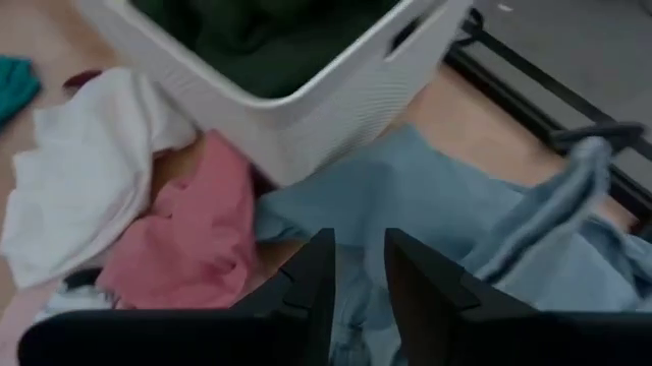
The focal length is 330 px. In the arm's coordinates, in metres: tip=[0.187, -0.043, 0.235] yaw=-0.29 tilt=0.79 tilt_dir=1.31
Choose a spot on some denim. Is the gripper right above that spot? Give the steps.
Denim: pixel (409, 193)
Spot straight below the gripper: (347, 297)
Error right in the picture ~ 0.045 m
Error up in the picture ~ 0.067 m
Picture right, in the arm's axes = (cos(yaw), sin(yaw)) = (cos(-0.29), sin(-0.29)) = (0.958, -0.286)
Picture up, in the arm's axes = (-sin(yaw), cos(yaw)) = (0.286, 0.958)
Move = error right * picture right + error up * picture up = 0.045 * (0.958, -0.286) + 0.067 * (0.286, 0.958) = (0.062, 0.051) m
Goal = tip + move = (0.187, -0.043) + (0.062, 0.051) = (0.249, 0.008) m
Distance to move = sqrt(0.062**2 + 0.051**2) = 0.080 m
Lined up (within 0.02 m)? 0.080 >= 0.02, so no
